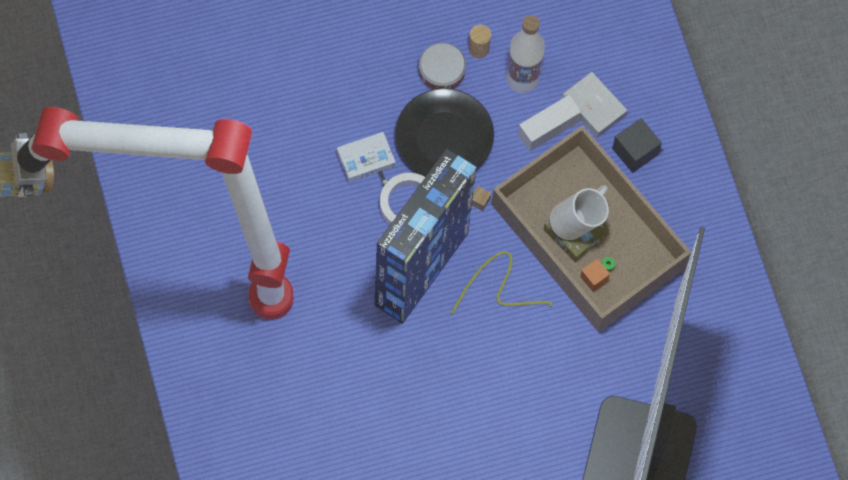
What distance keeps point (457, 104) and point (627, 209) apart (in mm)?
358

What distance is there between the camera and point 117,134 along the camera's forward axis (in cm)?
424.4

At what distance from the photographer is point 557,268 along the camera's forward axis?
4790mm

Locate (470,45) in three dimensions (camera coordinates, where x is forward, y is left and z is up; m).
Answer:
(4.968, -0.083, 0.348)

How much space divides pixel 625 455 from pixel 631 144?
55.7 centimetres

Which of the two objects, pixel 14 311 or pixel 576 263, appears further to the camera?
pixel 14 311

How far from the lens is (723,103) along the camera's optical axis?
5.780 metres

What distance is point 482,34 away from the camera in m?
4.943

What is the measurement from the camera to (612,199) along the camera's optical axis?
4903 mm

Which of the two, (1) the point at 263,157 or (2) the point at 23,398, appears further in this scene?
(2) the point at 23,398

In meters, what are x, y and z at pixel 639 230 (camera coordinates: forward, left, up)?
(4.884, -0.379, 0.017)

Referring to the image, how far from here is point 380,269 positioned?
4637 millimetres

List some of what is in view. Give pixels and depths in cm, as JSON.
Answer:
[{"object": "plate", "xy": [444, 128], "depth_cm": 494.1}]

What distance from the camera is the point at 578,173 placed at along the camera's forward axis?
16.138 ft

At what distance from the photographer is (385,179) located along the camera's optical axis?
489.9 centimetres

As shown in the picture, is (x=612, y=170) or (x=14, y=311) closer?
(x=612, y=170)

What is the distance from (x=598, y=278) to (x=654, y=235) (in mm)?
145

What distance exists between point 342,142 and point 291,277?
0.270 metres
